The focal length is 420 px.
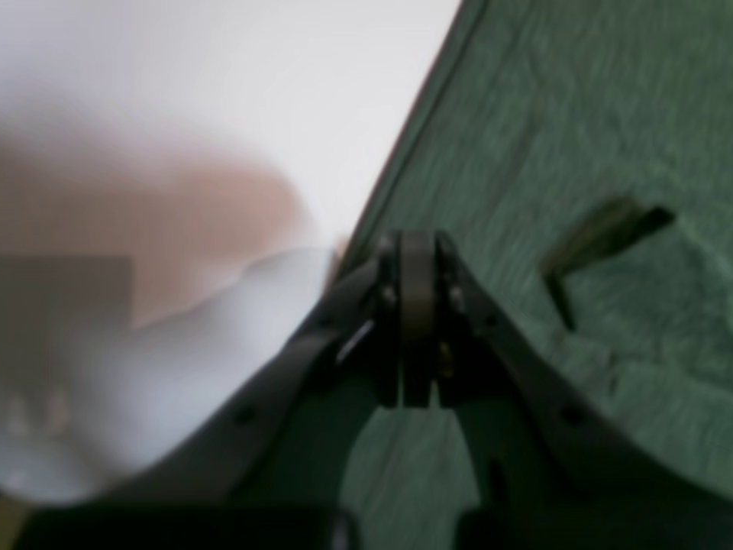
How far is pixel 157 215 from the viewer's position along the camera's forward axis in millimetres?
170

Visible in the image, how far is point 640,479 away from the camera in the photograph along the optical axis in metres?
0.050

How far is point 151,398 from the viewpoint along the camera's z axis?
0.174m

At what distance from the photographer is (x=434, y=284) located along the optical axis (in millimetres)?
100

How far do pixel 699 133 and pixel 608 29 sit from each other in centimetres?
6.3

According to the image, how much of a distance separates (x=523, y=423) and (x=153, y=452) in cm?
16.4

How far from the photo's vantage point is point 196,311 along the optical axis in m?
0.173

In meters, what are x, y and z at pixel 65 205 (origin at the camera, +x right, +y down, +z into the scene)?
(-0.112, -0.026, 0.168)

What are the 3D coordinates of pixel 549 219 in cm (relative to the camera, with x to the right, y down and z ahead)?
(8.0, -2.4, 17.5)

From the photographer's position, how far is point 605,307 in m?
0.180

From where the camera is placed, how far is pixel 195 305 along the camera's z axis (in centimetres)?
17.3

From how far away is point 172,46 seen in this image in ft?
0.543

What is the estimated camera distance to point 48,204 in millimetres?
168

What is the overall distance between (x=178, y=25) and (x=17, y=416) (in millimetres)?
162

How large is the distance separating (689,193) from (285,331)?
19.2cm

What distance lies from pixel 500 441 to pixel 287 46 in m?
0.161

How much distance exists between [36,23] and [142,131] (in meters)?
0.051

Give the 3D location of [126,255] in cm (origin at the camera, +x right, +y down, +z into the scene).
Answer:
(-9.1, -0.7, 17.1)
